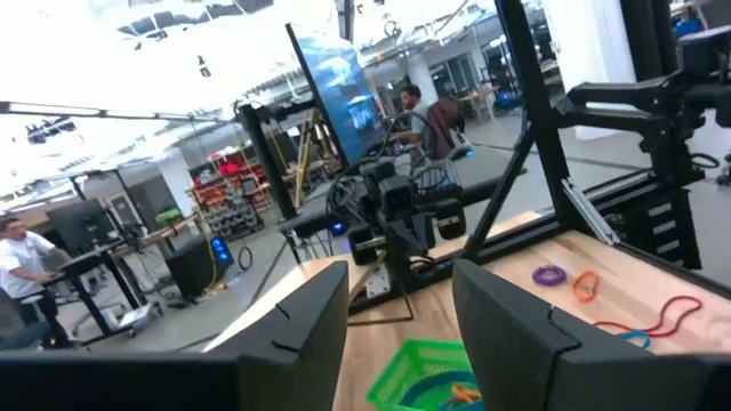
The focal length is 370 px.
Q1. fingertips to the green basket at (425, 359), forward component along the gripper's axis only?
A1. Close to 0.306 m.

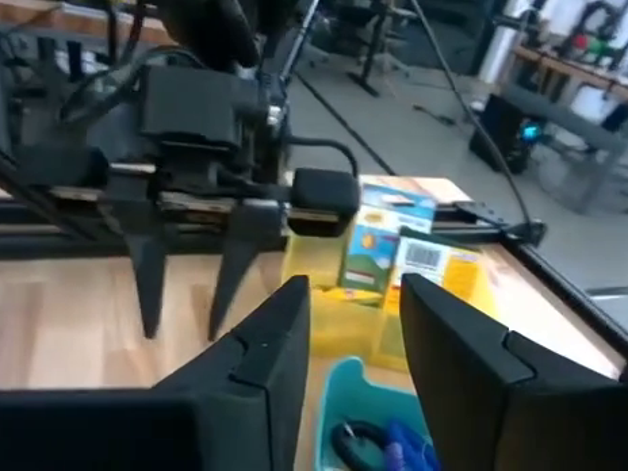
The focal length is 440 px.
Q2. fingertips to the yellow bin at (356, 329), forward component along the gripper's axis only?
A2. Close to 0.211 m.

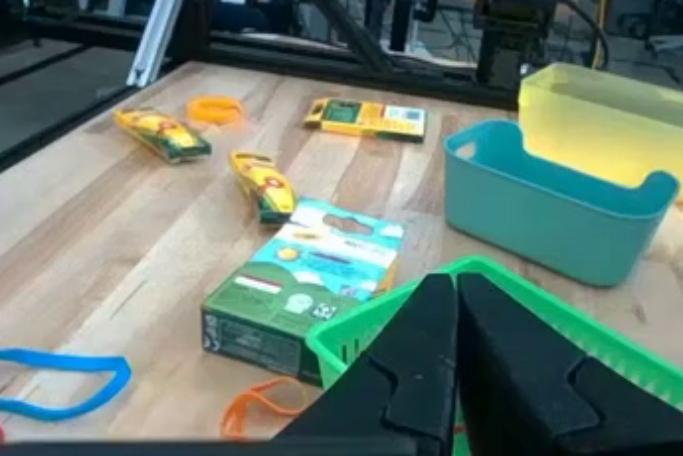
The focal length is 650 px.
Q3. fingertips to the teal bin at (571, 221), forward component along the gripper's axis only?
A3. Close to 0.284 m.

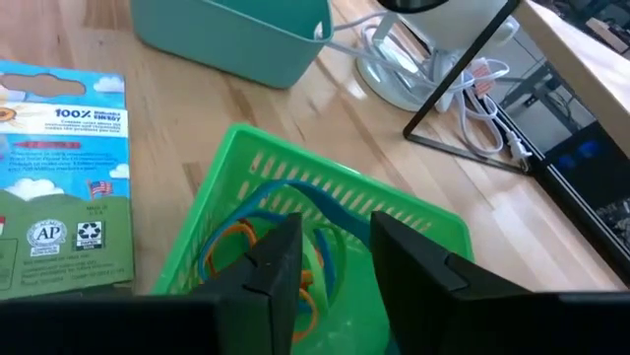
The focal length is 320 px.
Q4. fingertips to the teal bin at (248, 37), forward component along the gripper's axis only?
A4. Close to 0.162 m.

